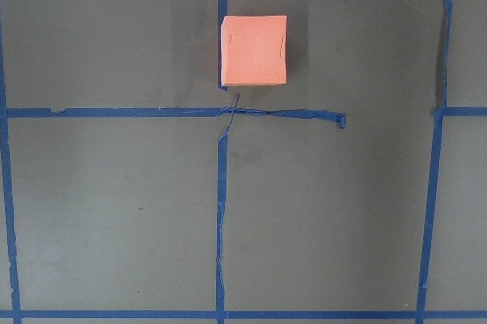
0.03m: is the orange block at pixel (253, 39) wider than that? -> yes
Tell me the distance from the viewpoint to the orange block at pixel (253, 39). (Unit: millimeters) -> 432mm or so.
